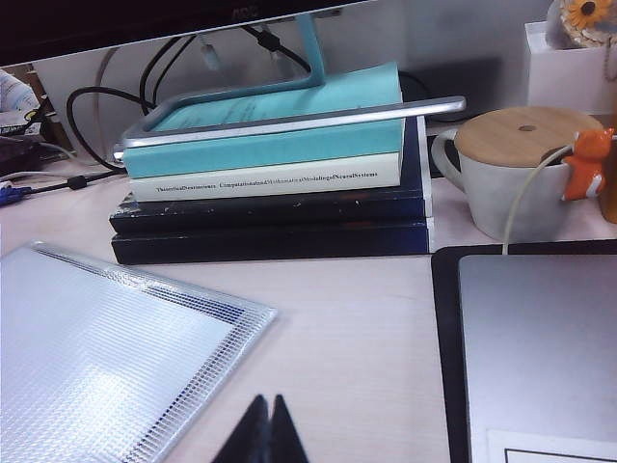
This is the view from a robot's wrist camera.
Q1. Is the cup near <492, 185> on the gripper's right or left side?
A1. Right.

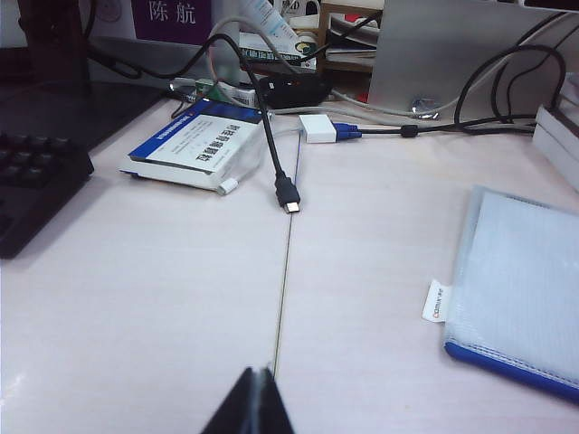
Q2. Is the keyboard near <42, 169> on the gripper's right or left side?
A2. Left.

